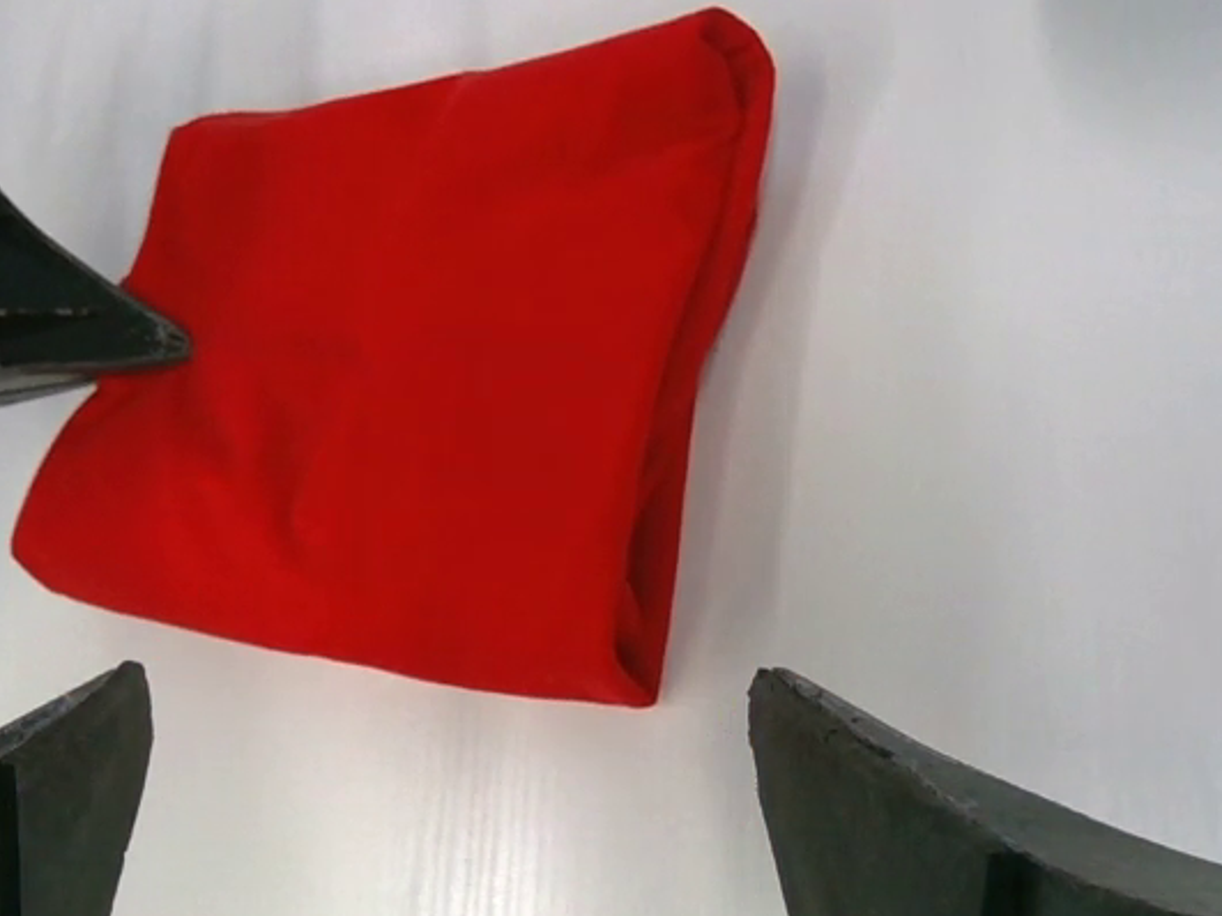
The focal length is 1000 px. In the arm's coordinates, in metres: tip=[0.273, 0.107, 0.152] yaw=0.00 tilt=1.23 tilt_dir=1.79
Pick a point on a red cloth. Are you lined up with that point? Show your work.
Red cloth: at (443, 256)
Where the gripper would land if it went straight down: (738, 764)
Error right in the image ≈ -0.081 m
Error up in the image ≈ 0.171 m
Image right, in the arm's axes = (cos(yaw), sin(yaw)) = (cos(0.00), sin(0.00)) = (1.000, 0.000)
Image up, in the arm's axes = (-sin(yaw), cos(yaw)) = (0.000, 1.000)
Move = error right × image right + error up × image up = -0.081 × (1.000, 0.000) + 0.171 × (0.000, 1.000) = (-0.081, 0.171) m
New position = tip + move = (0.273, 0.107) + (-0.081, 0.171) = (0.192, 0.278) m
Length of the move = √((-0.081)² + 0.171²) = 0.189 m
Lined up (within 0.02 m)? 0.189 ≥ 0.02, so no
